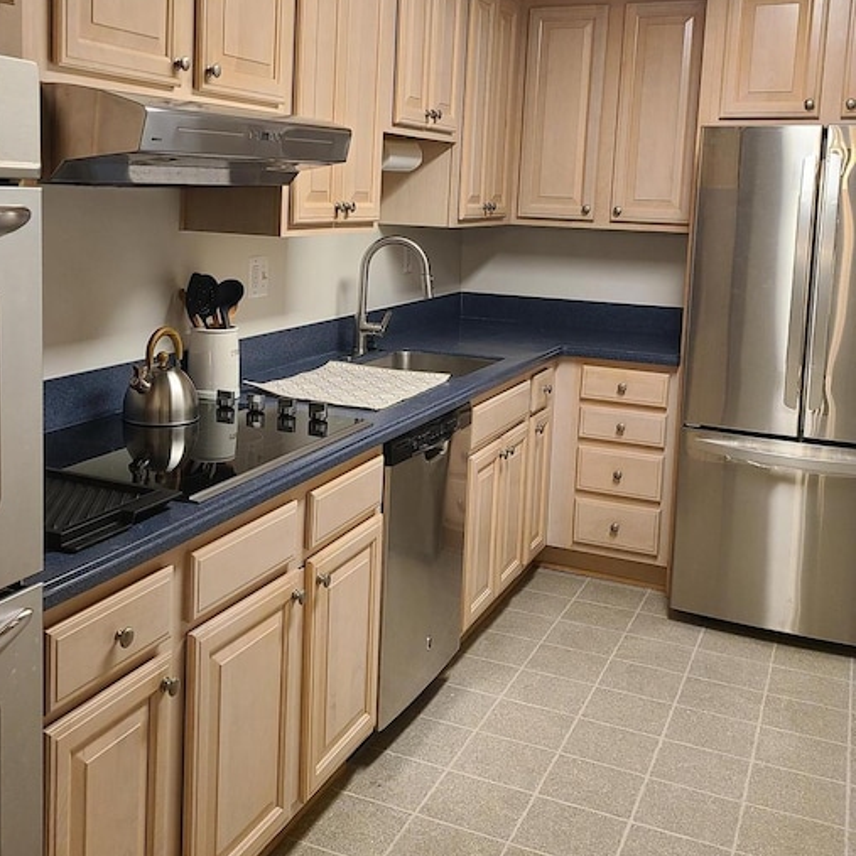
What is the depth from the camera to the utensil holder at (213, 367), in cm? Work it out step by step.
Opposite edges: (212, 328), (212, 400)
Actual span parallel to the image plane ≈ 18.1 cm
Apparent span = 400 − 328 = 72 px
Focal length ≈ 1060 px
Depth = focal length × actual span / apparent span = 1060 × 18.1 / 72 = 266.5 cm
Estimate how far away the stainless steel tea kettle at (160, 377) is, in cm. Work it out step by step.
Opposite edges: (162, 326), (162, 428)
Actual span parallel to the image plane ≈ 22.9 cm
Apparent span = 428 − 326 = 102 px
Depth = focal length × actual span / apparent span = 1060 × 22.9 / 102 = 238.0 cm
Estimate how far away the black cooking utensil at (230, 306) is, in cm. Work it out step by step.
Opposite edges: (232, 279), (227, 328)
Actual span parallel to the image plane ≈ 12.6 cm
Apparent span = √((232 − 227)² + (328 − 279)²) = 49 px
Depth = focal length × actual span / apparent span = 1060 × 12.6 / 49 = 272.6 cm
